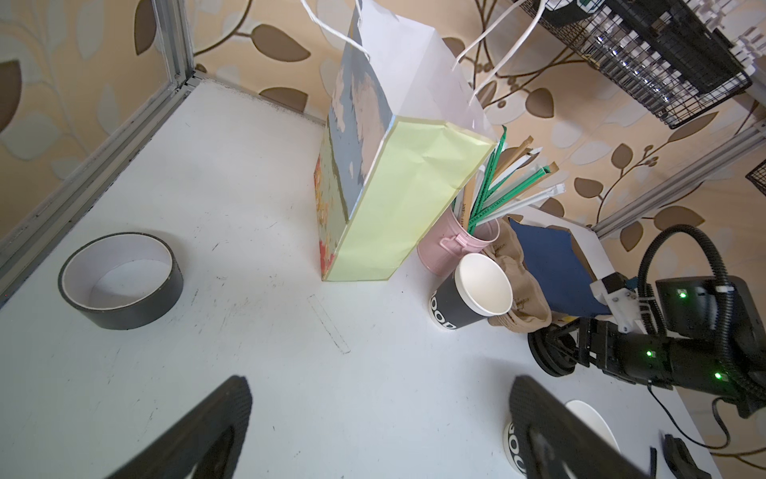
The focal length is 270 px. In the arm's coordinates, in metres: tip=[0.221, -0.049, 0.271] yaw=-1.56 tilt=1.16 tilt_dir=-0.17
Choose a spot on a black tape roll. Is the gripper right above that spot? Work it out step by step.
Black tape roll: at (120, 282)
Spot straight below the gripper: (281, 441)
Error right in the picture ≈ -0.207 m
Error up in the picture ≈ 0.136 m
Picture right, in the arm's axes = (cos(yaw), sin(yaw)) = (cos(-1.56), sin(-1.56)) = (0.011, -1.000)
Picture up, in the arm's axes = (-sin(yaw), cos(yaw)) = (1.000, 0.011)
Move = error right × picture right + error up × picture up = -0.207 × (0.011, -1.000) + 0.136 × (1.000, 0.011) = (0.134, 0.208) m
Target = tip + move = (0.221, -0.049) + (0.134, 0.208) = (0.355, 0.159) m
Length of the move = √(0.134² + 0.208²) = 0.247 m
Lined up (within 0.02 m)? 0.247 ≥ 0.02, so no
